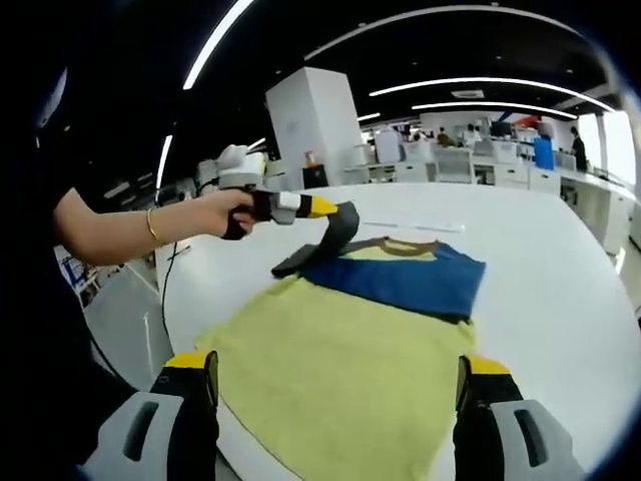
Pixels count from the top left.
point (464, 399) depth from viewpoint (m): 0.062
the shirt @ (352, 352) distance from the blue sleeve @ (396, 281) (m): 0.137
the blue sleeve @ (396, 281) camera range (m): 0.316
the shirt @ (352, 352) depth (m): 0.229
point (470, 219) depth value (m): 0.472
